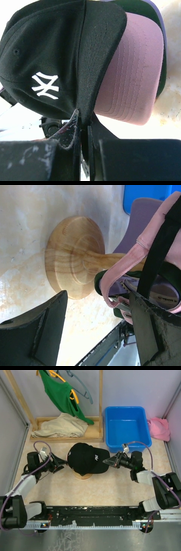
In camera coordinates, the stand seen at column 73, row 257 has a depth of 239 millimeters.
The range from the camera to the surface at column 162, row 225 is 143 millimeters.
The offset in depth of the lavender brim seen at column 141, row 218 relative to the surface at column 148, row 300 is 111 millimeters.
In the real scene, the stand seen at column 73, row 257 and the lavender brim seen at column 141, row 218 are separated by 121 millimeters, point to point.
The estimated distance from the surface at column 148, row 300 to the surface at column 61, row 240 is 156 millimeters.
